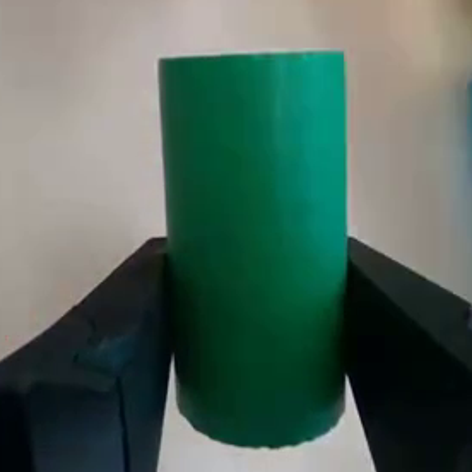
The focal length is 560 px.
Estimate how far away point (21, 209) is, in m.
0.212
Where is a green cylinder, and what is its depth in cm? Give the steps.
Position in the image: (252, 106)
Edges: (251, 56), (264, 445)
Apparent size = sqrt((264 - 251)**2 + (445 - 56)**2) = 389 px
True size ~ 5.9 cm
Distance = focal length * true size / apparent size = 560 * 5.9 / 389 = 8.5 cm
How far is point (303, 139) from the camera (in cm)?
8.0
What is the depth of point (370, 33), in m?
0.264
